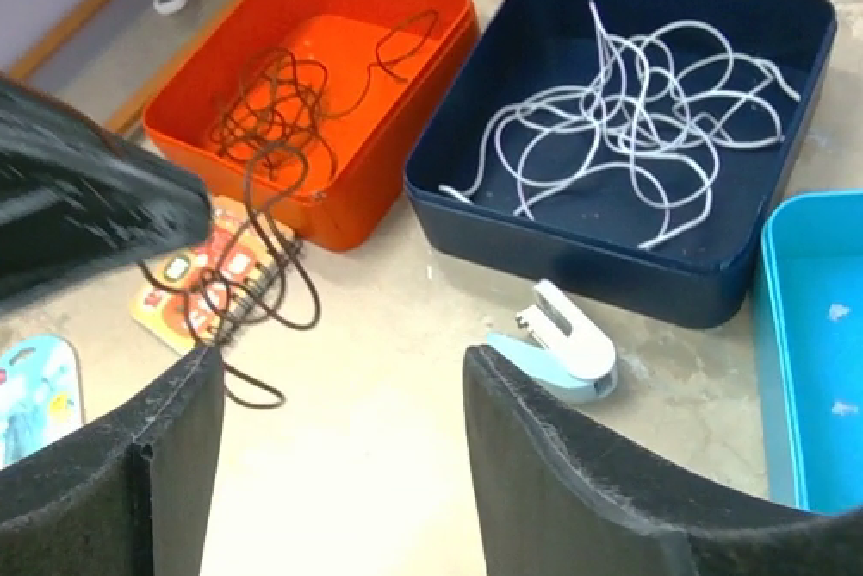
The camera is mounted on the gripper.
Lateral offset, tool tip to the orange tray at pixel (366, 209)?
Right: 1.2 centimetres.

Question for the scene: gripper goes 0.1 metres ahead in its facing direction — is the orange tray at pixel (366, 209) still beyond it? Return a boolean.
True

